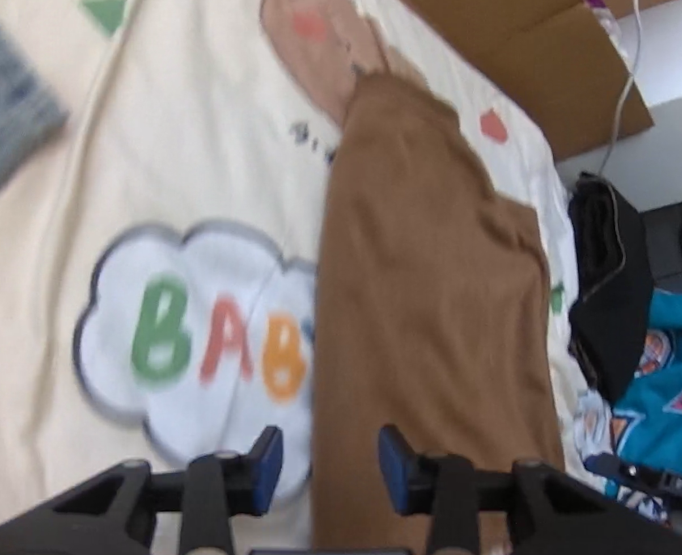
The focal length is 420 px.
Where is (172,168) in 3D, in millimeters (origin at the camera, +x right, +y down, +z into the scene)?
(-85, -58, 197)

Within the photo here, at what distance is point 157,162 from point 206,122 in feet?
0.14

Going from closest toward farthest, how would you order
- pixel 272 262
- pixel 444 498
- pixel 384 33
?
pixel 444 498 → pixel 272 262 → pixel 384 33

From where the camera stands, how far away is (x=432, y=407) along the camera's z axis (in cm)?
25.9

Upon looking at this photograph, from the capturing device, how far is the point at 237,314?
203 millimetres

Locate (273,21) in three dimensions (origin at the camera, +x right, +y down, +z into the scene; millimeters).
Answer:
(-50, -202, 279)

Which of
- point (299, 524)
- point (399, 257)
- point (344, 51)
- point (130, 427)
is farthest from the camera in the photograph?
point (344, 51)

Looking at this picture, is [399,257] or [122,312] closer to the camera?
[122,312]

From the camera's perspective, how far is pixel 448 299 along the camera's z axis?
298mm

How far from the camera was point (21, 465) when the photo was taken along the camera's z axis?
0.11m

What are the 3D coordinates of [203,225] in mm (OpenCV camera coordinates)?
(-69, -27, 202)

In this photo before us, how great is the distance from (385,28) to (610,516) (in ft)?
1.50

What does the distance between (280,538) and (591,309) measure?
1.648 feet

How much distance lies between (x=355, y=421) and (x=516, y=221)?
303mm

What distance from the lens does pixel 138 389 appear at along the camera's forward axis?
0.16 m

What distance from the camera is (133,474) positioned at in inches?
3.09

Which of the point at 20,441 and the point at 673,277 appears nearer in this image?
the point at 20,441

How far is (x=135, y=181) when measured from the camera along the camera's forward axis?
0.18 metres

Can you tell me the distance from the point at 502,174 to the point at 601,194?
0.713 feet

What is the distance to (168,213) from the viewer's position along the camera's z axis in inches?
7.47

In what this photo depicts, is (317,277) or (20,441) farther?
(317,277)

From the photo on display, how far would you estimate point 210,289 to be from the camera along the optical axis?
196 mm

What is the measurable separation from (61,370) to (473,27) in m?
0.65
